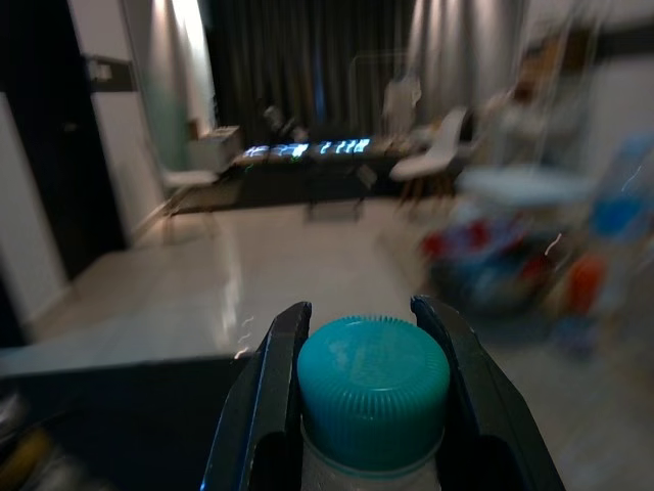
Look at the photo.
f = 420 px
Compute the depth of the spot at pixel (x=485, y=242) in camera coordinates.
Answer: 49.7 centimeters
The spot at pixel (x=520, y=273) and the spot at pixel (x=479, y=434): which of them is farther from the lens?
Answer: the spot at pixel (x=520, y=273)
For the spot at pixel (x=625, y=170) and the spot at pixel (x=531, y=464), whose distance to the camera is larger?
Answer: the spot at pixel (x=625, y=170)
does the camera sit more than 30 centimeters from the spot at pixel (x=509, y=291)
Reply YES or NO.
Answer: YES
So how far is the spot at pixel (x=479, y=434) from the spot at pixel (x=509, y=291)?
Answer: 42.5 centimeters
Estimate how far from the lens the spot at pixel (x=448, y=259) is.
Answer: 47.7 centimeters
